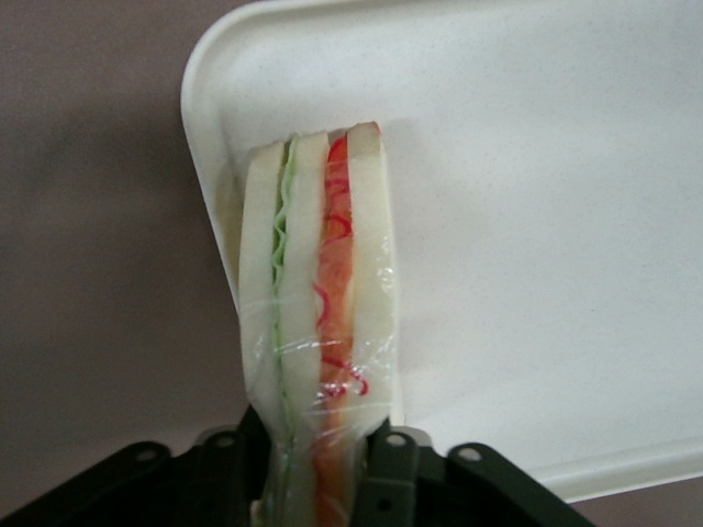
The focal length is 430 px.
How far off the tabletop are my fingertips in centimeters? To bring its tips level with the tabletop, the hand must descend 4.0 centimeters.
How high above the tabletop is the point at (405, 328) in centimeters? Relative to the tabletop, the height of the point at (405, 328) is 0.0 centimeters.
